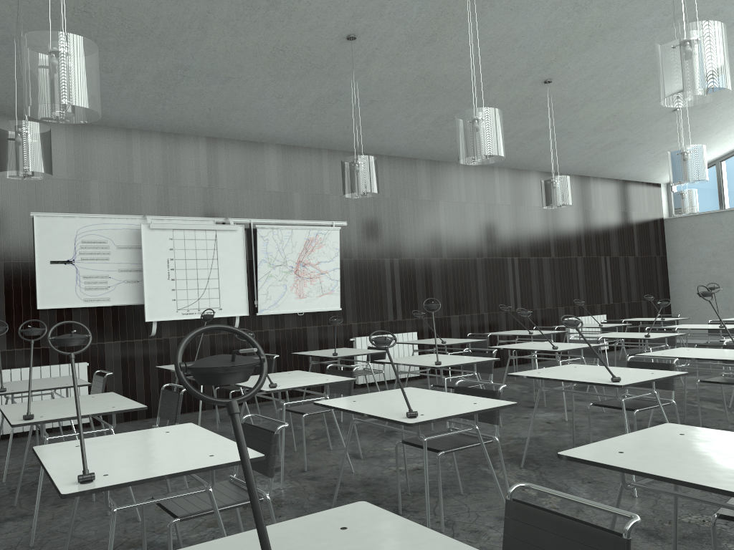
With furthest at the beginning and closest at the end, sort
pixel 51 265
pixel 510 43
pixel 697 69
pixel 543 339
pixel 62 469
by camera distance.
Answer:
1. pixel 543 339
2. pixel 510 43
3. pixel 51 265
4. pixel 697 69
5. pixel 62 469

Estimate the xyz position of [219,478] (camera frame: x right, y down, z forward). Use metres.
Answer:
(-1.05, 1.45, 4.51)

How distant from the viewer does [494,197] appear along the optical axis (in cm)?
1028

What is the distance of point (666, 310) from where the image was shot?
41.9ft

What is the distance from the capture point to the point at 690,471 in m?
1.93

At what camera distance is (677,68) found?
11.3 feet

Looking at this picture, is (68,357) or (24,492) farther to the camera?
(68,357)

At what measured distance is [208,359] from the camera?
0.99 meters

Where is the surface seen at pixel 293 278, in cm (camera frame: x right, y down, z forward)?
(-92, 5, 800)

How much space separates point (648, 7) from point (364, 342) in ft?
17.2

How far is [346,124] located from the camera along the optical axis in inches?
318

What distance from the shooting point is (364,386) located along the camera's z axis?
8.64 metres

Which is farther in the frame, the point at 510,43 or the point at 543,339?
the point at 543,339

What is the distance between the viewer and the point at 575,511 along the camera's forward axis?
350 centimetres

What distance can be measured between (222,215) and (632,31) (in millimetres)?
5310

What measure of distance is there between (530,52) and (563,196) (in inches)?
69.0

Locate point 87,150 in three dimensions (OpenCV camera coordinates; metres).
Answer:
(-3.02, -1.35, 6.87)

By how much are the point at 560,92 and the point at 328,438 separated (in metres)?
5.77

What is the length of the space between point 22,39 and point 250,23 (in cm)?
310

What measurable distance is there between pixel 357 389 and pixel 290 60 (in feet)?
14.0

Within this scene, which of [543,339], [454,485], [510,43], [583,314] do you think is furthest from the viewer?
[583,314]

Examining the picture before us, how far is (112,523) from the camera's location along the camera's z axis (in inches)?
86.9

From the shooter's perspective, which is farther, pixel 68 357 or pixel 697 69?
pixel 68 357
